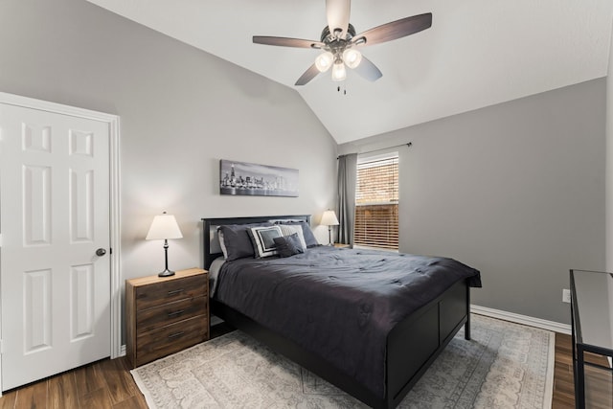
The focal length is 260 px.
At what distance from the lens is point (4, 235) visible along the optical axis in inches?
76.1

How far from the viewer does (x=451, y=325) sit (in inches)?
90.2

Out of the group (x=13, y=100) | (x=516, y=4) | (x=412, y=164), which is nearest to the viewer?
(x=13, y=100)

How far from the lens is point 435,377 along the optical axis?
2.04 m

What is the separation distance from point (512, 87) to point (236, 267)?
3727mm

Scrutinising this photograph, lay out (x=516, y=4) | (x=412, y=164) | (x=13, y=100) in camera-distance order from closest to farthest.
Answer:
(x=13, y=100)
(x=516, y=4)
(x=412, y=164)

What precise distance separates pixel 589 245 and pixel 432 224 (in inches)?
61.1

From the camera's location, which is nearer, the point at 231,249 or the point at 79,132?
the point at 79,132

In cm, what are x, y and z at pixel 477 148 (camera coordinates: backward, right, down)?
(-338, 223, -72)

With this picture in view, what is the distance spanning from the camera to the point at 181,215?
9.62ft

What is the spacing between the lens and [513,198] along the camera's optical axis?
311 cm

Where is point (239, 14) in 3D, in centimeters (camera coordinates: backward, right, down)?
(-260, -67, -190)

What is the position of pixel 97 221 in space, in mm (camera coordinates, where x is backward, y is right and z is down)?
(-2348, -1895, 156)

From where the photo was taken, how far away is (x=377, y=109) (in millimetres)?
4031

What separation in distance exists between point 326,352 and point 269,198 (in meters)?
2.48

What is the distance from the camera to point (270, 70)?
11.9 ft

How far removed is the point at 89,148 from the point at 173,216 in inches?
36.0

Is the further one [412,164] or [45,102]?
[412,164]

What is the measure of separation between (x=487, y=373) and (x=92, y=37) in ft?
14.7

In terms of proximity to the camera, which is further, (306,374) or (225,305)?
(225,305)

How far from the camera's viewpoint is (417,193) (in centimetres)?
394

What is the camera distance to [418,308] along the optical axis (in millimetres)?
1688

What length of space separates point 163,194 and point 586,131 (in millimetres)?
4505
